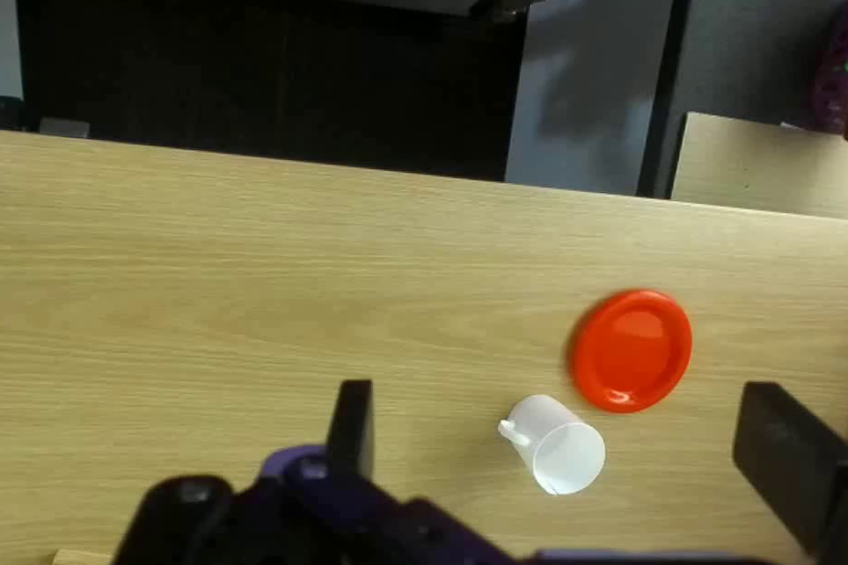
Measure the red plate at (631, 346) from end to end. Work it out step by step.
True span: about 13.1 cm
Endpoints: (631, 291), (631, 411)
Apparent span = 411 - 291 = 120 px
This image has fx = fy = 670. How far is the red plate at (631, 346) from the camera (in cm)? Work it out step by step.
Depth = focal length * true span / apparent span = 670 * 13.1 / 120 = 73.1 cm
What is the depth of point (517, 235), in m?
0.646
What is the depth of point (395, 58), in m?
1.274
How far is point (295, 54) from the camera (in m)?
1.235
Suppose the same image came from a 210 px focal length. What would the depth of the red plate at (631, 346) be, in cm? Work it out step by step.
Depth = focal length * true span / apparent span = 210 * 13.1 / 120 = 22.9 cm
